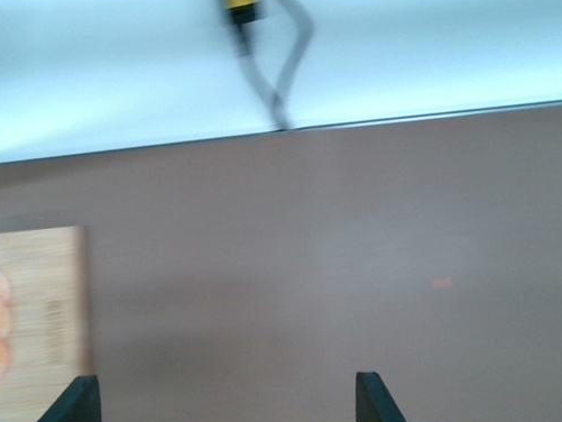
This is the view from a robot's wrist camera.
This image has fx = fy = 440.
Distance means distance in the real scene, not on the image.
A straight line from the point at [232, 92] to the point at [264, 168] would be 106mm long.
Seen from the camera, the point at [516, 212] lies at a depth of 516mm.
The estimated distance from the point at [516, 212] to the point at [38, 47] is 628mm.
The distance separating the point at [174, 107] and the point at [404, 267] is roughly 338mm.
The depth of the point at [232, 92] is 542mm.
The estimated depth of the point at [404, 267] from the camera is 504mm.
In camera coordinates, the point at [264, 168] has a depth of 523mm.
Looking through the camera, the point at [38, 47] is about 551mm away.
